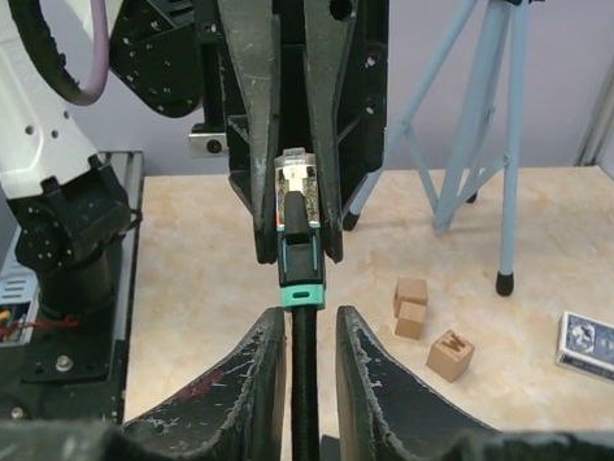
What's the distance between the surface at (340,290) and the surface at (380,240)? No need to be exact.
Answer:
4 inches
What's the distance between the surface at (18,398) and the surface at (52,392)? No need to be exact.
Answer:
1 inch
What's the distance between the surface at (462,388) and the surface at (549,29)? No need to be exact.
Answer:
22 inches
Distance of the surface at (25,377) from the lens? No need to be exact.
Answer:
19 inches
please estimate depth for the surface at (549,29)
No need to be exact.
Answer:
32 inches
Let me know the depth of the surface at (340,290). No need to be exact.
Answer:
24 inches
